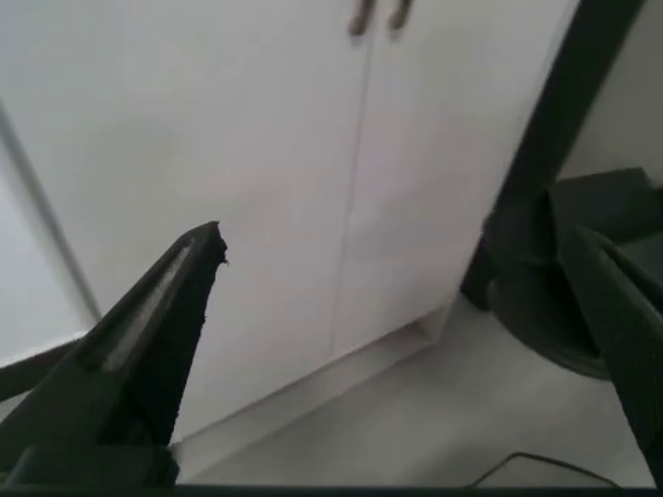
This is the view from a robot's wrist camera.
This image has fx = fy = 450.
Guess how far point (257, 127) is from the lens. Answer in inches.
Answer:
10.8
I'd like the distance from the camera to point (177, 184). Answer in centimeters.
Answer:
26.5
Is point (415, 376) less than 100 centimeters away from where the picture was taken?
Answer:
Yes.
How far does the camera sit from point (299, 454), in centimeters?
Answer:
64.5
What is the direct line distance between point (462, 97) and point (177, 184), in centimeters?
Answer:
24.3
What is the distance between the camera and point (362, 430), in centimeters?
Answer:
68.2
